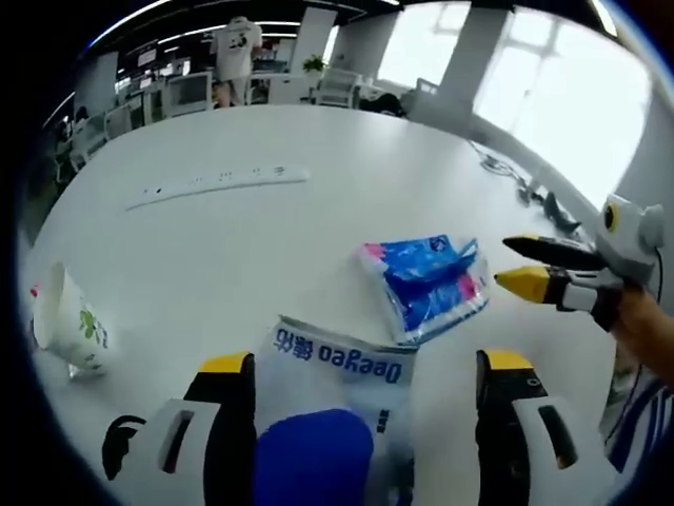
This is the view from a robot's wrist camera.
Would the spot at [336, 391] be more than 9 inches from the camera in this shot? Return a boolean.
false

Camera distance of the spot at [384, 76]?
about 113.1 inches

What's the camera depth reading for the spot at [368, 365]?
about 5.5 inches

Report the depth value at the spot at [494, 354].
about 3.5 inches

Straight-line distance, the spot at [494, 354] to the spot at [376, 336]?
about 4.0 inches

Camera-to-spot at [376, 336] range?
about 6.8 inches

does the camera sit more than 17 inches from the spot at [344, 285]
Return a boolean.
false

